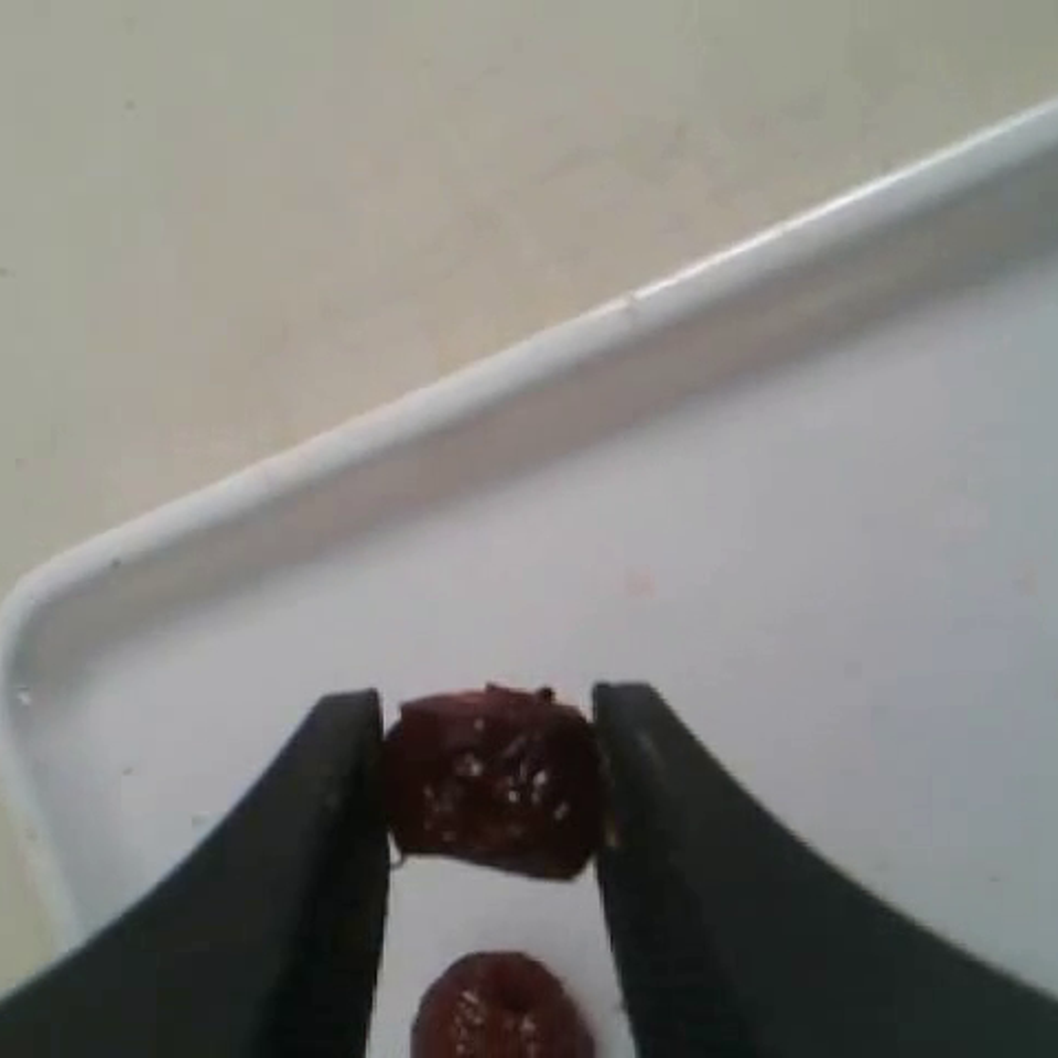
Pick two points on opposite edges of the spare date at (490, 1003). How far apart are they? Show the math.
True span ≈ 2.6 cm
Edges: (419, 1003), (576, 1003)
Apparent span = 576 - 419 = 157 px
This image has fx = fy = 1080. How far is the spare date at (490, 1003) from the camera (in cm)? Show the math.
Distance = focal length · true span / apparent span = 1080 · 2.6 / 157 = 17.9 cm
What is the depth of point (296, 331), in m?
0.195
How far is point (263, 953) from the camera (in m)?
0.070
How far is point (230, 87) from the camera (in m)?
0.196
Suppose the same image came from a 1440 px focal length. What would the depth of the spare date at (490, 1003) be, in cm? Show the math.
Distance = focal length · true span / apparent span = 1440 · 2.6 / 157 = 23.8 cm
